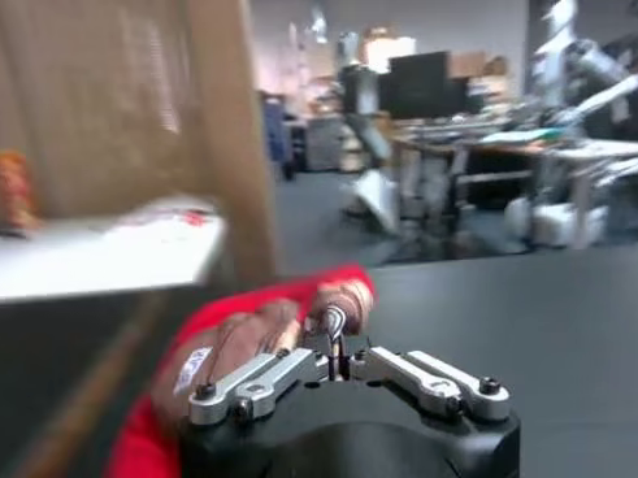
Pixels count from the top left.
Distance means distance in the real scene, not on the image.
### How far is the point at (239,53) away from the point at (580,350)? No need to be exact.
Best guess: 0.9 m.

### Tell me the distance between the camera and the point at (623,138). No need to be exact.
Depth: 3.0 m.

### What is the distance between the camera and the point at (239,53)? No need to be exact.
Maybe 1.0 m.

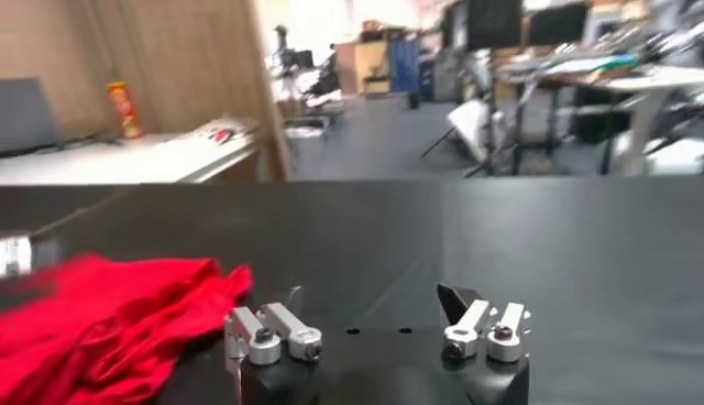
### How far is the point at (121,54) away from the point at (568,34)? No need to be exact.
Best guess: 3.5 m.

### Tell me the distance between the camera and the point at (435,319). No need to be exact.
Depth: 0.3 m.

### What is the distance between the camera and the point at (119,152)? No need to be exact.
Maybe 1.2 m.

